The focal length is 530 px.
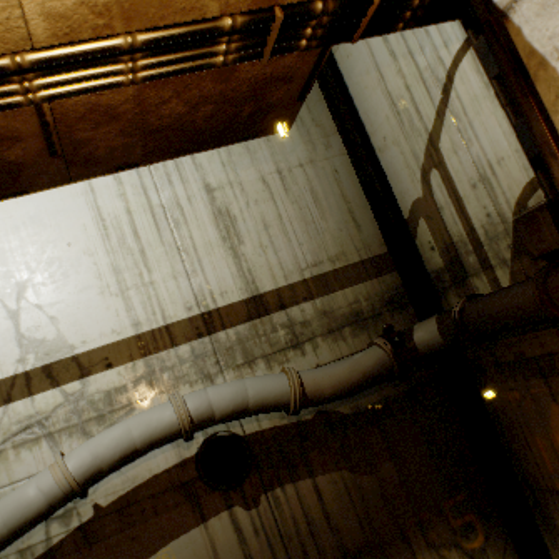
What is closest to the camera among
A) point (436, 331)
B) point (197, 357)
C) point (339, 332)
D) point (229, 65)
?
point (229, 65)

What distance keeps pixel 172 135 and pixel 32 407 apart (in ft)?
16.2

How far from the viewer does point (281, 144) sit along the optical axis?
9.27 meters

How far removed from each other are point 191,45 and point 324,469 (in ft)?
21.5

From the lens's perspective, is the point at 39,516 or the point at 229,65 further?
the point at 39,516

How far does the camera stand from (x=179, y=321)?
8038 millimetres

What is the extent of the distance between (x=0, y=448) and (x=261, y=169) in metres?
5.77

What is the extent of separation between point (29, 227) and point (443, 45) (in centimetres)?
629

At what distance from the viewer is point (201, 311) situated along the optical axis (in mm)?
8161

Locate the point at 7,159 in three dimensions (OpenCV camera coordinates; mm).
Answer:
(-1895, -830, 3630)

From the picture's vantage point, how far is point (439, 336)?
7.35 metres

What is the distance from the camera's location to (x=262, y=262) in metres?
8.62

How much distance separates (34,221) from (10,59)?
5.65m

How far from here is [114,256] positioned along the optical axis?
26.4 feet

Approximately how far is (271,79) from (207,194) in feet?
15.9

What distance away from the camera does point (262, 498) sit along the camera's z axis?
7.68 metres

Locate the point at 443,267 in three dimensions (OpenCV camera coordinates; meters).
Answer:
(2.49, -0.17, 8.37)

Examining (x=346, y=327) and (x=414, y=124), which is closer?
(x=414, y=124)

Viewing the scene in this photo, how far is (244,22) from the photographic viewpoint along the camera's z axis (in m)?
3.16

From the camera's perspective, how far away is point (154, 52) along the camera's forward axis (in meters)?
3.09

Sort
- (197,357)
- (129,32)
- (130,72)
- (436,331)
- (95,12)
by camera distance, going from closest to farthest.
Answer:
(95,12) → (129,32) → (130,72) → (436,331) → (197,357)

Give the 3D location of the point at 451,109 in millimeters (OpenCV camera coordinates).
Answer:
(2233, -2228, 7216)

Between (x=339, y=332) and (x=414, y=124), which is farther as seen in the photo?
(x=339, y=332)
